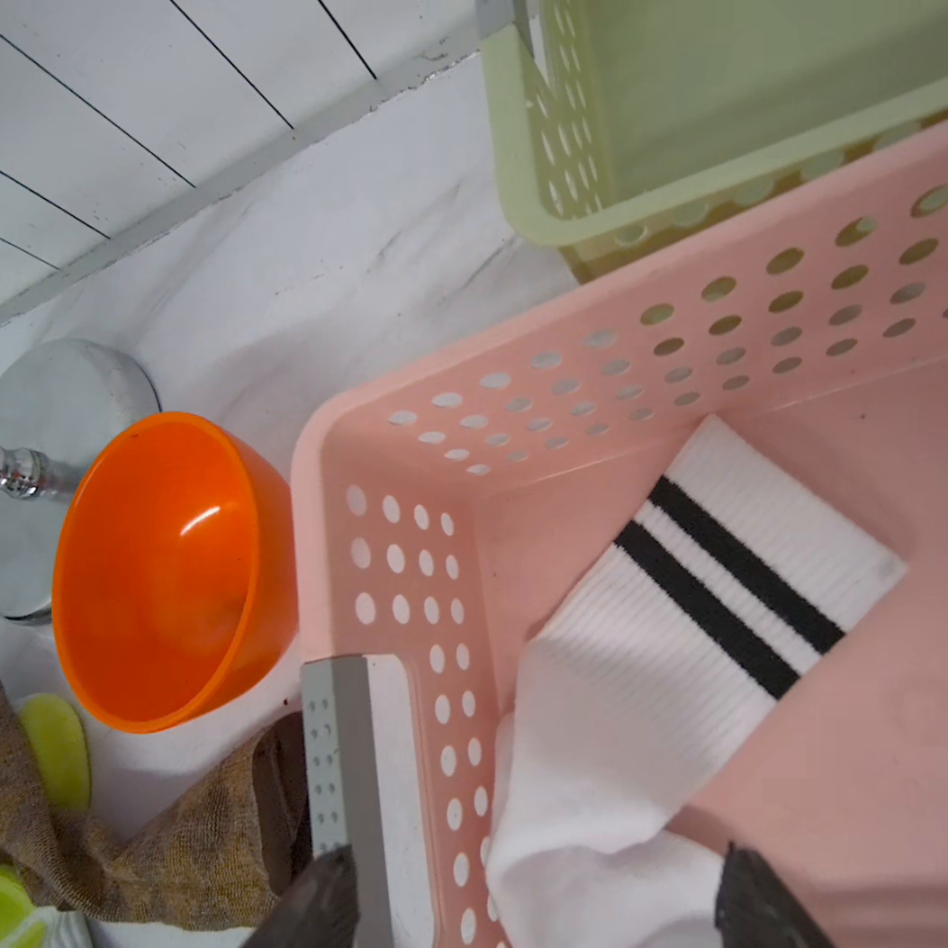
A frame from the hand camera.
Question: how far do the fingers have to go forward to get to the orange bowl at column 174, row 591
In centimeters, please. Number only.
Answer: 16.2

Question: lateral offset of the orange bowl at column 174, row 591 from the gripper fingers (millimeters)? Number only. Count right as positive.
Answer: -159

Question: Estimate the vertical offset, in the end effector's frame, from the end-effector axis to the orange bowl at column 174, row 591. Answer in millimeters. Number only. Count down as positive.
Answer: 48

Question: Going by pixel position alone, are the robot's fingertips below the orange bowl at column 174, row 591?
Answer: yes

